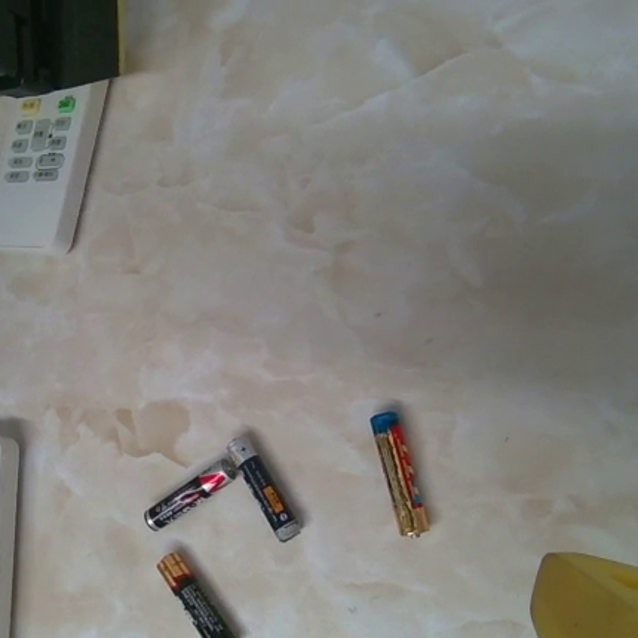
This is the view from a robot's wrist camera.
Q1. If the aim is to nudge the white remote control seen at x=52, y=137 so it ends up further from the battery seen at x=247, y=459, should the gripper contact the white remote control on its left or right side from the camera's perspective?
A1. right

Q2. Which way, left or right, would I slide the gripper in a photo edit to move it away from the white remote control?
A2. right

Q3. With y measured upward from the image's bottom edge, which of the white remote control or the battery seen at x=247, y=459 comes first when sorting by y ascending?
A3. the battery

